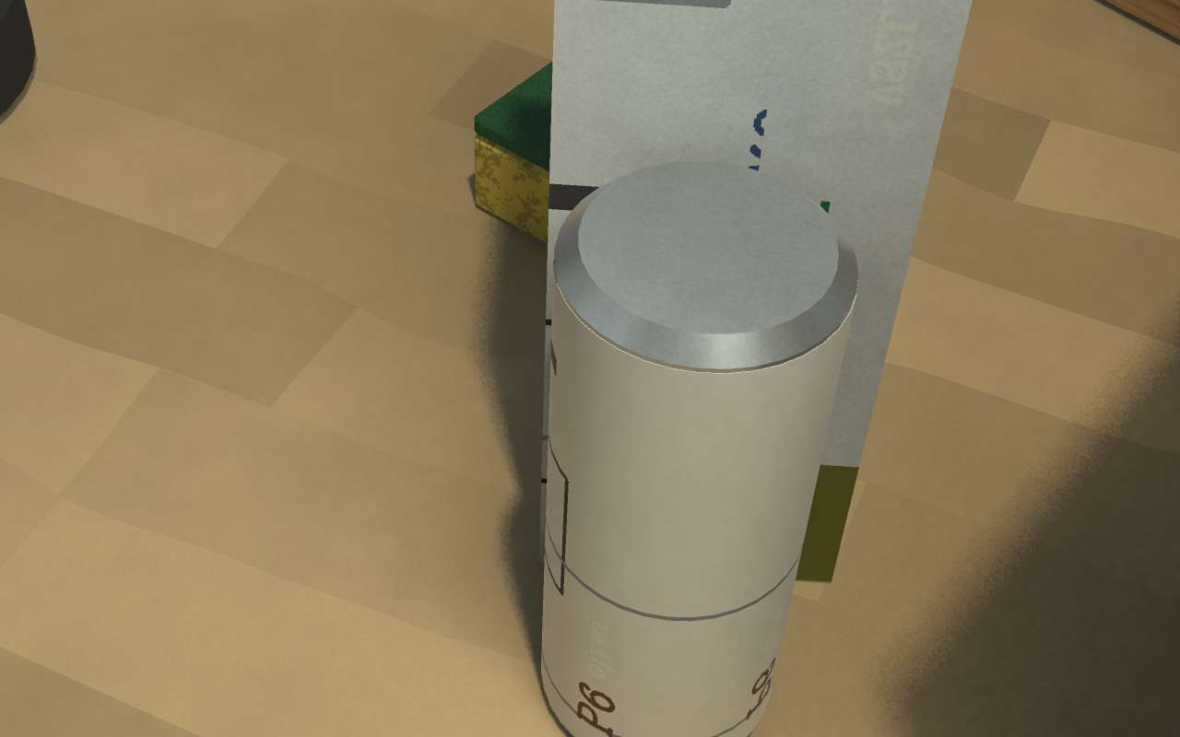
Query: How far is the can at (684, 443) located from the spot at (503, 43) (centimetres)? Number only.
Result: 30.3
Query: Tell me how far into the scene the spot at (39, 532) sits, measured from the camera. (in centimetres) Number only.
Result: 39.8
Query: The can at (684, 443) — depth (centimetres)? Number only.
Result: 27.7
